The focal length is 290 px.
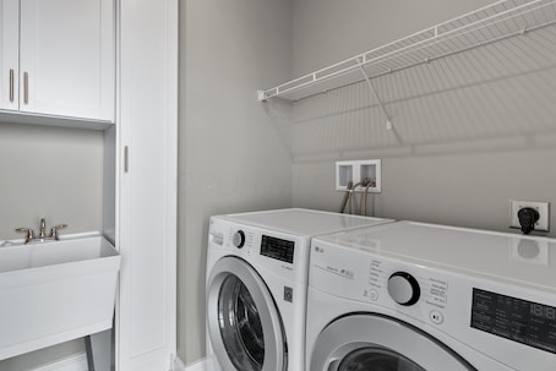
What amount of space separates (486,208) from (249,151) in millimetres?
1271

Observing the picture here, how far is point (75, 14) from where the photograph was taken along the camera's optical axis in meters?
1.38

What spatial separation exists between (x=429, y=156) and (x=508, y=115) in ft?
1.08

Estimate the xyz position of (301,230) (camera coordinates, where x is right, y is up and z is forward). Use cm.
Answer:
(8, -17, 114)

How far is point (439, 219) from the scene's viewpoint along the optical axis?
4.78ft

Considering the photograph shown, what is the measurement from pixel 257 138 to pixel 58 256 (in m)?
1.37

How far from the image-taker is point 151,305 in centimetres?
162

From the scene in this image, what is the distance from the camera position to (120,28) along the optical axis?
4.88ft

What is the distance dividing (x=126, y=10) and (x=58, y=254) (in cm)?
140

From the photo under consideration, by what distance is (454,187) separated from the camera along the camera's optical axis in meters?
1.41

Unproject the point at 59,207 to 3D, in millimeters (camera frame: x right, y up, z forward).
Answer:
(-1289, -128, 1586)

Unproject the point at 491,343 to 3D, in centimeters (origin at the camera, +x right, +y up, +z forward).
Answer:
(40, -30, 61)

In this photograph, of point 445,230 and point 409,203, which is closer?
point 445,230

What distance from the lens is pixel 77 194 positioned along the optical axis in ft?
5.41

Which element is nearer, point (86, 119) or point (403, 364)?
point (403, 364)

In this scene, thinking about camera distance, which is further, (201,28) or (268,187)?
(268,187)

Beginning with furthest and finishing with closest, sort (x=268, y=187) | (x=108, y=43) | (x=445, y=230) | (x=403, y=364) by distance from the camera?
(x=268, y=187) > (x=108, y=43) > (x=445, y=230) > (x=403, y=364)

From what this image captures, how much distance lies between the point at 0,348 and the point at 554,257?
1.88 meters

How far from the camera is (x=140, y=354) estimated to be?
1.59m

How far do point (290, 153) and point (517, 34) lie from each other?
1332mm

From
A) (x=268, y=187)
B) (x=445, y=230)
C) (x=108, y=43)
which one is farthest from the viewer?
(x=268, y=187)

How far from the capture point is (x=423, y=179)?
1509 millimetres

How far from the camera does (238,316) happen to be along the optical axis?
1.39m
